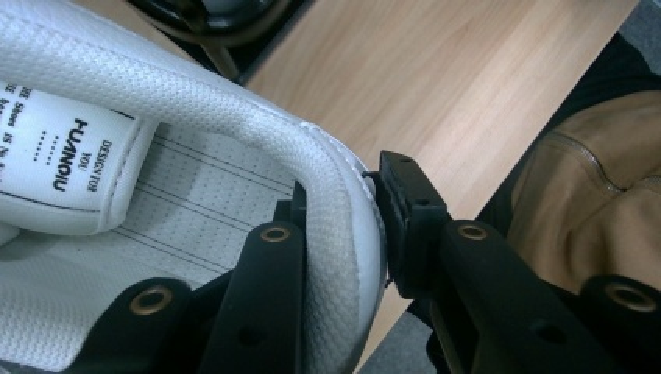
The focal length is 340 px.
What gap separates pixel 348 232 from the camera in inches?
3.14

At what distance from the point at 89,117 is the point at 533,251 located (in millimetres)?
360

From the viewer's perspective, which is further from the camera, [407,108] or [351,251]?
[407,108]

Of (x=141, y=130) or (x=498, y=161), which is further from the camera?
(x=498, y=161)

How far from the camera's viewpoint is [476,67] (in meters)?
0.33

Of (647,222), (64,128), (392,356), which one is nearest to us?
(64,128)

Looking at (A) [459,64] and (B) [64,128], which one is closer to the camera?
(B) [64,128]

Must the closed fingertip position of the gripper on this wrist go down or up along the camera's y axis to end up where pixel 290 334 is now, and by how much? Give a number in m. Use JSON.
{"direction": "down", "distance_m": 0.021}

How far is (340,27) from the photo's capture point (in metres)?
0.32

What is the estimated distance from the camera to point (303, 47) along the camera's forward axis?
319mm

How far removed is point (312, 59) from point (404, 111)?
100 mm

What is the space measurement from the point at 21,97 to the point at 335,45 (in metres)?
0.26

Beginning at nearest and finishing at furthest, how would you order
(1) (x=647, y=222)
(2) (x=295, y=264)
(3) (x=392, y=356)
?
1. (2) (x=295, y=264)
2. (1) (x=647, y=222)
3. (3) (x=392, y=356)

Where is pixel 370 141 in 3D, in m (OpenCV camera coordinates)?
(0.038, -0.044, 0.322)

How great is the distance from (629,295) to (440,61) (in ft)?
0.99

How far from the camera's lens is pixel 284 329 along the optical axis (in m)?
0.05

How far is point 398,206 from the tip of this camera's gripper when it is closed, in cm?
2.4

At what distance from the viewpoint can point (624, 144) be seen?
33.8 centimetres

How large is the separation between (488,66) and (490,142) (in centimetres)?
7.5

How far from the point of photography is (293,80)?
12.53 inches

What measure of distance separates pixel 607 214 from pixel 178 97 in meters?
0.35

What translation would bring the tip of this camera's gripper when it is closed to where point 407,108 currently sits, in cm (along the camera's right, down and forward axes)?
(6.4, -7.8, 21.3)

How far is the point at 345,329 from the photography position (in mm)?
71

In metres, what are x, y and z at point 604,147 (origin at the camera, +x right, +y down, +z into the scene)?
(0.278, -0.041, 0.341)

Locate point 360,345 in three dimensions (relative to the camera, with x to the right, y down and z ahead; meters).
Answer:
(0.007, 0.034, 0.073)

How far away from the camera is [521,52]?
33.1 cm

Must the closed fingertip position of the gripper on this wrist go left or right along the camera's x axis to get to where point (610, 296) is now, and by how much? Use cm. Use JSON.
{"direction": "right", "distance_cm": 4.2}
